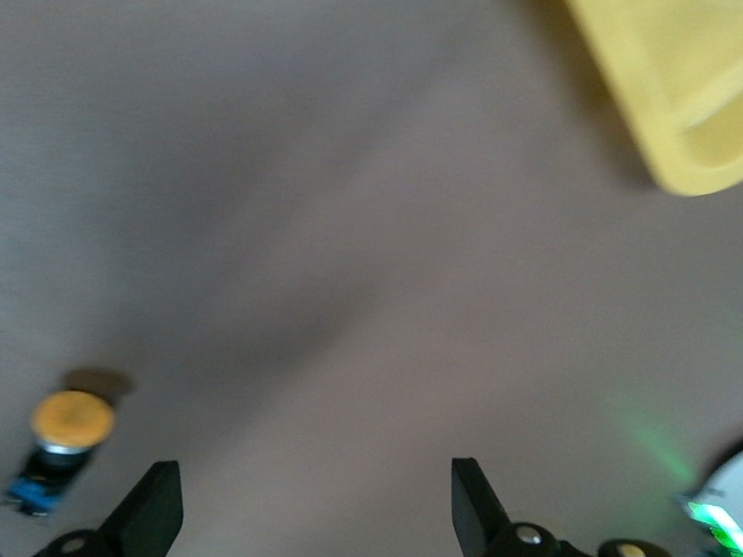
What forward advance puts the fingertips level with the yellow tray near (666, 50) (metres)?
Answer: 0.078 m
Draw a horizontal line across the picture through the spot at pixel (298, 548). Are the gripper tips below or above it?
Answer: above
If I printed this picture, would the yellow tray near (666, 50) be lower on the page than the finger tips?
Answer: no
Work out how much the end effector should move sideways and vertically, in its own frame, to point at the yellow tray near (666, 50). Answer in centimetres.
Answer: 16.1 cm right / 16.7 cm up
